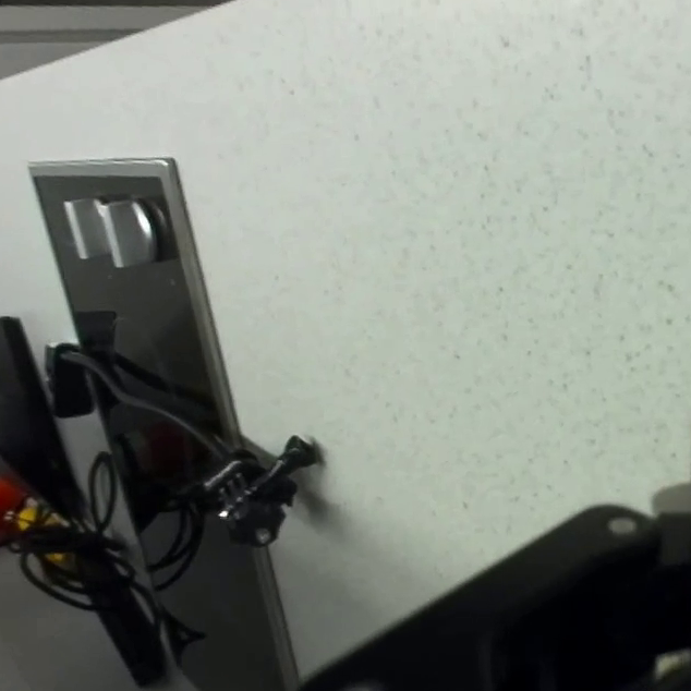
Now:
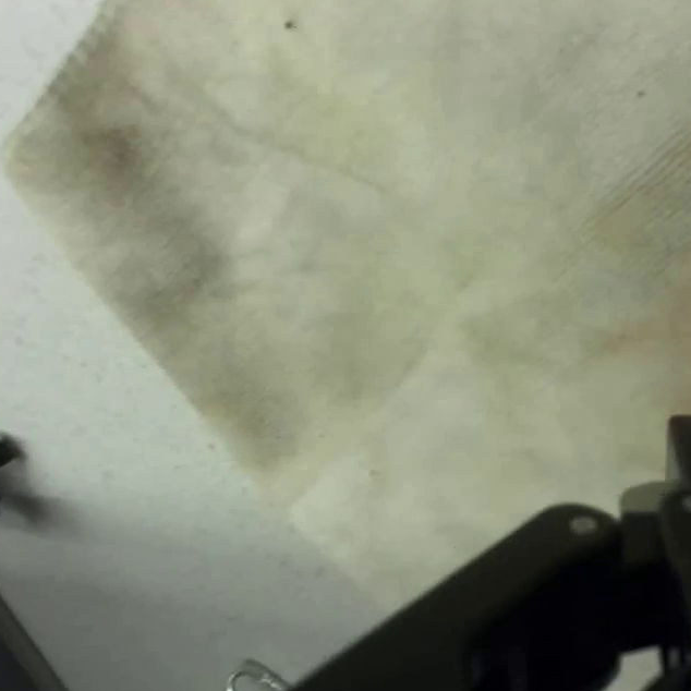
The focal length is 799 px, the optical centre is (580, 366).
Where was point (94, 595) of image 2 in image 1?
[340, 594]
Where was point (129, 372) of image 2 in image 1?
[419, 421]
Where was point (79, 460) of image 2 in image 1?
[361, 480]
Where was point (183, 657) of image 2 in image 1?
hidden
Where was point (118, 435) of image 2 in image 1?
[396, 470]
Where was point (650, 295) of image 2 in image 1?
out of view
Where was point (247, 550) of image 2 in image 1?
hidden
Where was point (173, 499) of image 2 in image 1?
[423, 538]
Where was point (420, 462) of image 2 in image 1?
hidden
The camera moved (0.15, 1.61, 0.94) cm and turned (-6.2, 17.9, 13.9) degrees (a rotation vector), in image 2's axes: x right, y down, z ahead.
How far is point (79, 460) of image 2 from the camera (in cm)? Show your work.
Same point in image 1: (361, 480)
Lens distortion: small
Corrected for the turn = (361, 480) rotated by (6.2, -17.9, -13.9) degrees = (95, 491)
Parallax in y = 491 − 460 = 31 px
Pixels from centre = 491 − 366 = 125 px
Depth = (focal length × move down − pixels from centre × move ahead) ÷ parallax = (799 × 1.61 − 125 × 0.94) ÷ 31 = (1286.39 − 117.5) ÷ 31 = 1168.89 ÷ 31 = 37.7 cm
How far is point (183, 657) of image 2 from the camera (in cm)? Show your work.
Same point in image 1: hidden, so can't triangulate
Depth by eye ≈ 43.6 cm
